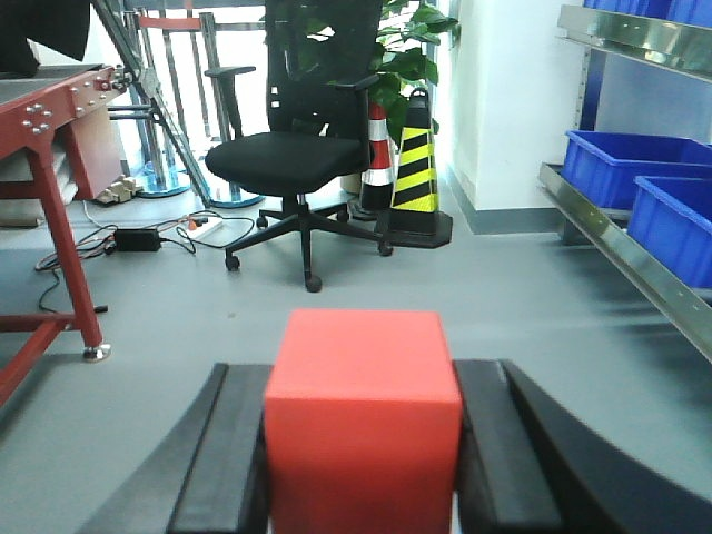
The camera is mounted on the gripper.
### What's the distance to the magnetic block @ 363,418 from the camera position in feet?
0.3 feet

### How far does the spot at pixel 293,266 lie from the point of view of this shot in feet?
7.0 feet

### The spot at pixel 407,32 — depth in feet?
7.8 feet

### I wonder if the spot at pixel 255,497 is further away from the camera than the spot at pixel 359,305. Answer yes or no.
no

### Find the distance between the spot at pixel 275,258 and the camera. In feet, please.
7.2 feet

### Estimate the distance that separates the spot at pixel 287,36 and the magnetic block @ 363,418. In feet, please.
7.4 feet

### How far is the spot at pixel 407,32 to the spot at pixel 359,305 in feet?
4.1 feet

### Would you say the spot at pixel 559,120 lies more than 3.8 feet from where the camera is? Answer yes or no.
yes

